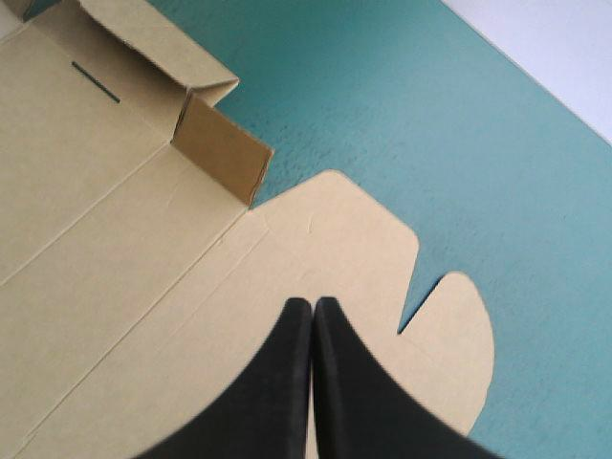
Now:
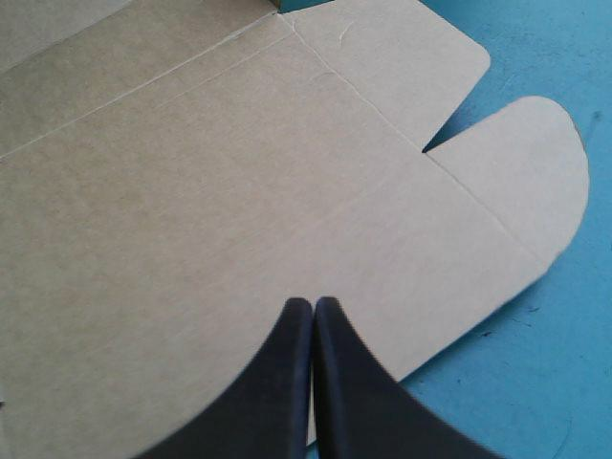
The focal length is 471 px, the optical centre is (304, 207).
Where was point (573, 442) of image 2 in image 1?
out of view
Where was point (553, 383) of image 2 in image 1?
out of view
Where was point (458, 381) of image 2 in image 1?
out of view
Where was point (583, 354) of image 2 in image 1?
out of view
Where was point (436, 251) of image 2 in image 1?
out of view
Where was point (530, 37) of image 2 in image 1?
[446, 254]
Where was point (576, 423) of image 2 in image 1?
out of view
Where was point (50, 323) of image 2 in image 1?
out of view
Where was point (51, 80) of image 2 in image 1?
out of view
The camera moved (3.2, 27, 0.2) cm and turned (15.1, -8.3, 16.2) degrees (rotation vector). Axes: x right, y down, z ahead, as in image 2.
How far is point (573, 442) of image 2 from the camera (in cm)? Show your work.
Same point in image 1: out of view, so can't triangulate
Estimated depth ≈ 23.6 cm
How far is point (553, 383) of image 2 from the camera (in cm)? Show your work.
Same point in image 1: out of view, so can't triangulate
Estimated depth ≈ 25.2 cm
